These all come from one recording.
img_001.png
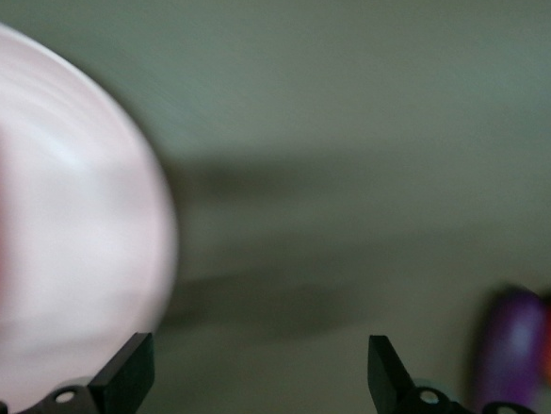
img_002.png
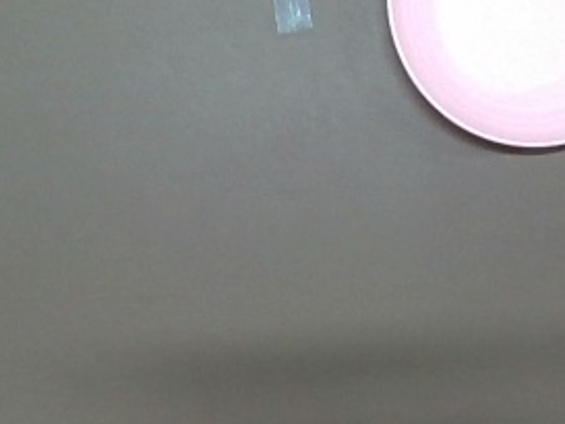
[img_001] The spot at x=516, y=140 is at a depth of 24.5 centimeters.
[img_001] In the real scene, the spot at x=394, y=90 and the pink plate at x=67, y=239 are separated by 20.8 centimeters, point to point.
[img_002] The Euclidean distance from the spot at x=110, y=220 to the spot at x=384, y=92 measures 21.2 centimeters.
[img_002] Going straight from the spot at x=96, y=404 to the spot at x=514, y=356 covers 30.6 centimeters.
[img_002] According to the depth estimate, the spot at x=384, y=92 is 55.9 centimeters from the camera.
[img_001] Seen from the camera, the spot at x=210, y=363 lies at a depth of 23.1 centimeters.
